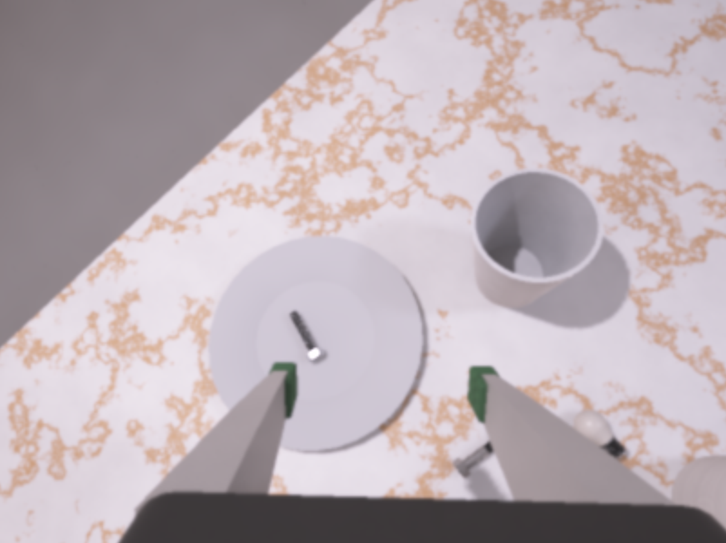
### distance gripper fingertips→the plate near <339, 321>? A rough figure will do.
234 mm.

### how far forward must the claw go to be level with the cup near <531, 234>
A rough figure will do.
223 mm.

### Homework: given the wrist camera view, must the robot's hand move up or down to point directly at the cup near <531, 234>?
Up.

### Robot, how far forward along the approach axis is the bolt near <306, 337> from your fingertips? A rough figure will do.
215 mm.

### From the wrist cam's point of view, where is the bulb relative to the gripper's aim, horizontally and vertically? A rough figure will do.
159 mm right; 100 mm down.

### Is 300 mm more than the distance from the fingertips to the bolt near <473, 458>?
Yes.

